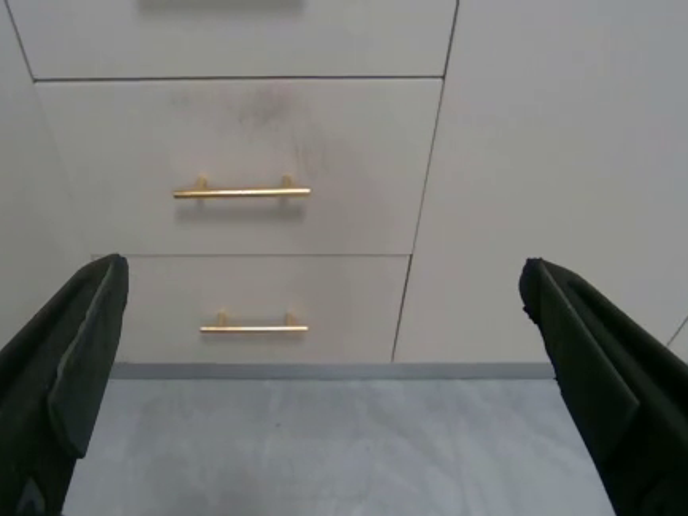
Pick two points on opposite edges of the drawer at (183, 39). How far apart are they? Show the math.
Actual span ≈ 39.7 cm
Edges: (21, 39), (448, 39)
Span in pixels = 448 - 21 = 427 px
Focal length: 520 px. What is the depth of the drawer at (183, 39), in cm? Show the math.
Distance from the camera = focal length * actual span / span in pixels = 520 * 39.7 / 427 = 48.3 cm
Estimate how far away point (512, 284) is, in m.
0.714
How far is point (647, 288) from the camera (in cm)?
72.3
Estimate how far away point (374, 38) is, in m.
0.484
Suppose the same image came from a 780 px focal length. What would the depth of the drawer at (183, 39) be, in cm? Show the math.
Distance from the camera = focal length * actual span / span in pixels = 780 * 39.7 / 427 = 72.5 cm
